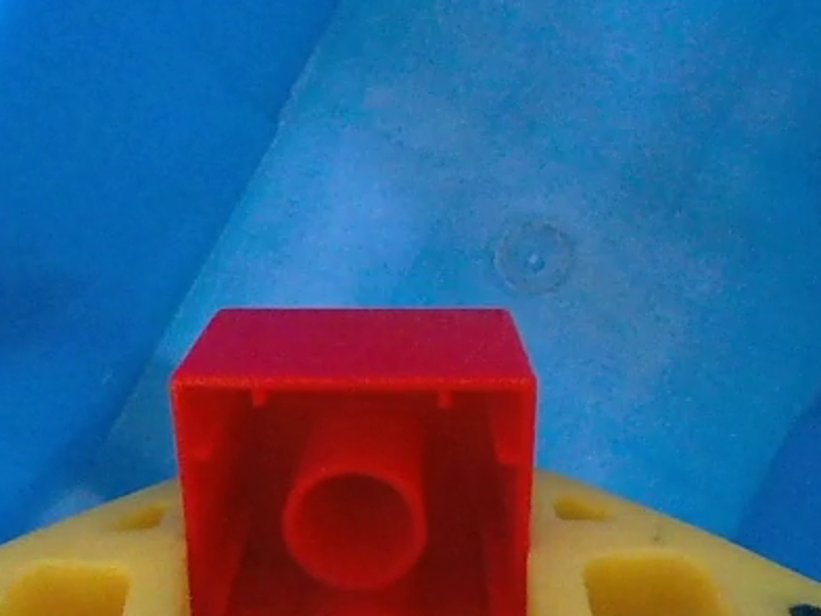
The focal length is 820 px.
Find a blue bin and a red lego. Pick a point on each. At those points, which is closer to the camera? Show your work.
Blue bin: pixel (370, 1), depth ~ 18.1 cm
Red lego: pixel (356, 443), depth ~ 6.8 cm
Comparison: 6.8 < 18.1
Answer: red lego
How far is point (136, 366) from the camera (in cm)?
17.1
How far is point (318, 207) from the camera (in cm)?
17.8
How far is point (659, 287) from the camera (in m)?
0.171
